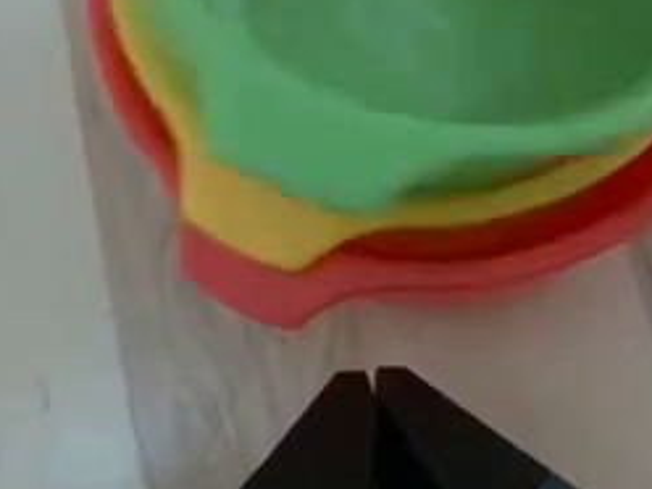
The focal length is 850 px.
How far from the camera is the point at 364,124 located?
74mm

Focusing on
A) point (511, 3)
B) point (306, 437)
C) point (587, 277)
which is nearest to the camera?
point (306, 437)

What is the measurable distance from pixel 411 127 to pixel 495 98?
4.8 centimetres

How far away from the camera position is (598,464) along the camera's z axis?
13.9 cm

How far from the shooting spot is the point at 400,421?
8.8 centimetres

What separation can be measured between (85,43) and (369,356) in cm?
8.2

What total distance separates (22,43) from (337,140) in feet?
0.370

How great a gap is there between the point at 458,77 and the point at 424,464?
62mm

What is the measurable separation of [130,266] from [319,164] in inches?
3.30

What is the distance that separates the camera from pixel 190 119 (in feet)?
0.300

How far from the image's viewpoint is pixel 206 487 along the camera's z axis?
5.69 inches

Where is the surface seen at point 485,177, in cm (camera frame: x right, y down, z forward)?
(1.6, -0.7, 8.6)

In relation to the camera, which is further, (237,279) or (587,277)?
(587,277)

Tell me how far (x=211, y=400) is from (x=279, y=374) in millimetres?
13

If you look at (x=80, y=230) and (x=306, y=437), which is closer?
(x=306, y=437)

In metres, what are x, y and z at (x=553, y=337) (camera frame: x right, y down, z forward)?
(0.038, 0.016, 0.144)

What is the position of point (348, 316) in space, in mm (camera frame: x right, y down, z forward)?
(4, 13, 148)

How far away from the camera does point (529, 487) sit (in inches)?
2.85

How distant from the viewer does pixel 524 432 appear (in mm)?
141

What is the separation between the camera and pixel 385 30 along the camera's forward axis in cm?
12.3

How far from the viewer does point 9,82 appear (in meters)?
0.165

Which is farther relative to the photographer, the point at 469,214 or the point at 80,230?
the point at 80,230

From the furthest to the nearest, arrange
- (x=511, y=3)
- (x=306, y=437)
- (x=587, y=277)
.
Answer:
(x=587, y=277) → (x=511, y=3) → (x=306, y=437)
